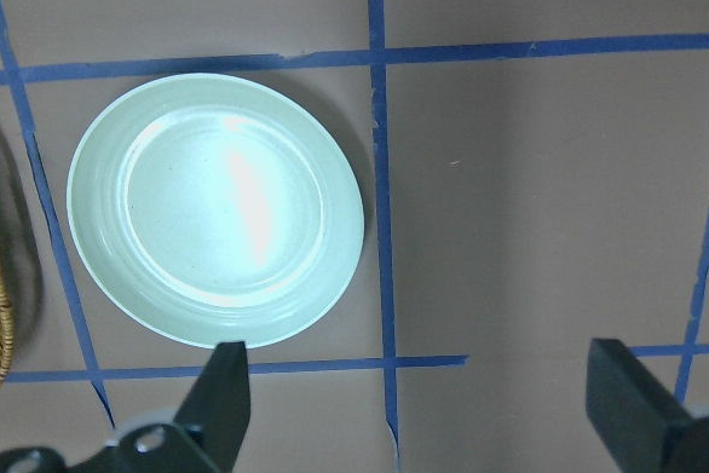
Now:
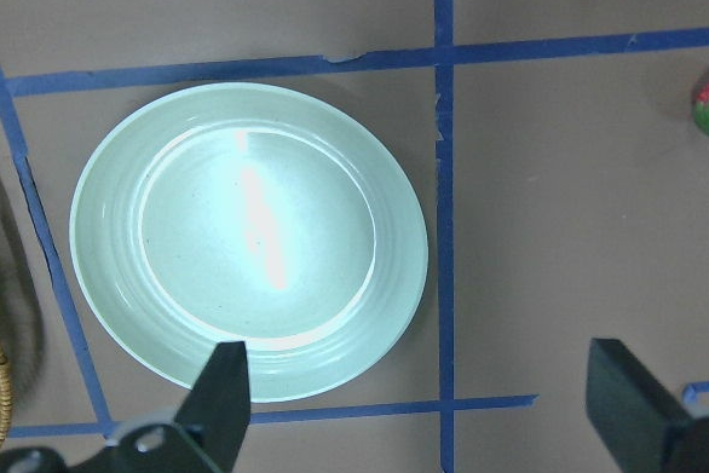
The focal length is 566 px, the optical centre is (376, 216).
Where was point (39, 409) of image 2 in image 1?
[36, 356]
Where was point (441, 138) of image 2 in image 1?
[376, 126]
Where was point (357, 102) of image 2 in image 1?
[307, 93]
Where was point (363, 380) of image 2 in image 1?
[316, 337]
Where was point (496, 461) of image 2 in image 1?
[434, 416]
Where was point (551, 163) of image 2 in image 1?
[470, 149]
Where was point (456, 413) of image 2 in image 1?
[398, 370]
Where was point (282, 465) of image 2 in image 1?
hidden
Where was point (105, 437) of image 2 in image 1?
[93, 383]
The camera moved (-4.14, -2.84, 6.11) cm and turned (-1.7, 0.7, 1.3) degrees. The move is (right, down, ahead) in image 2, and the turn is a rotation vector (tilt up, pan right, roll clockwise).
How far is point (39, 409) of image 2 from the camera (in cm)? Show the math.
Match in image 1: (36, 356)
Lens distortion: small
Corrected for the turn = (36, 356) rotated by (1.7, -0.7, -1.3) degrees = (32, 347)
Shift in y = 347 - 409 = -62 px
Pixels from centre = 347 - 216 = 131 px
Depth = (focal length * move down - pixels from centre * move ahead) / shift = (566 * (-2.84) - 131 * 6.11) / (-62) = (-1607.44 - 800.41) / (-62) = -2407.85 / (-62) = 38.8 cm
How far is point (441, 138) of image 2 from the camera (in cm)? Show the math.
Match in image 1: (376, 126)
Lens distortion: small
Corrected for the turn = (376, 126) rotated by (1.7, -0.7, -1.3) degrees = (367, 109)
Shift in x = 367 - 441 = -74 px
Pixels from centre = 367 - 376 = -9 px
Depth = (focal length * move right - pixels from centre * move ahead) / shift = (566 * (-4.14) - (-9) * 6.11) / (-74) = (-2343.24 - (-54.99)) / (-74) = -2288.25 / (-74) = 30.9 cm
